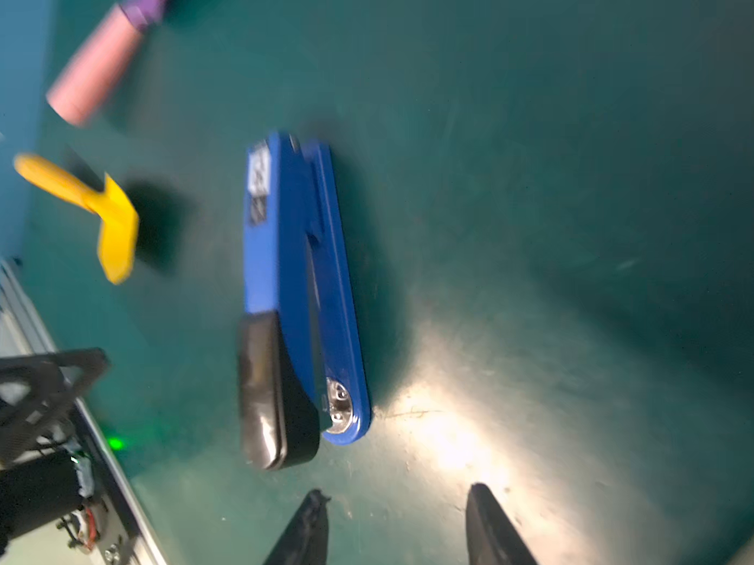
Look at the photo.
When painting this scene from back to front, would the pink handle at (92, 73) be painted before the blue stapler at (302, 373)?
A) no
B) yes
B
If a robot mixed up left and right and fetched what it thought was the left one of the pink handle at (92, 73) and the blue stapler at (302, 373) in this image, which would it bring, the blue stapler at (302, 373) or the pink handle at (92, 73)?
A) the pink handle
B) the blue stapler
B
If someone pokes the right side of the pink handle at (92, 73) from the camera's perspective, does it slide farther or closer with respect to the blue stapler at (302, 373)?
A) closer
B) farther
B
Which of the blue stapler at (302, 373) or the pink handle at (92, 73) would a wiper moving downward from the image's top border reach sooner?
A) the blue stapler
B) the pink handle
B
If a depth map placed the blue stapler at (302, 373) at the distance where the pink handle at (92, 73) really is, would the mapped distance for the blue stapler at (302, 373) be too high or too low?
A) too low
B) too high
B
